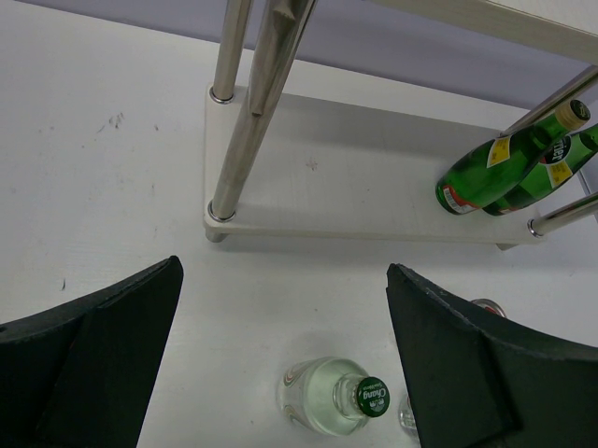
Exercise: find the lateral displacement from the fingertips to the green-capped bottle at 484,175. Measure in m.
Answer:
right by 0.223
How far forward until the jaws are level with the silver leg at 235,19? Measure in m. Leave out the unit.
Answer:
0.298
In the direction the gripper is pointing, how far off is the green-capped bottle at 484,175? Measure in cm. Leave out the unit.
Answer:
24.1
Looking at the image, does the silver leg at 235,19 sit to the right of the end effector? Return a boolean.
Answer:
false
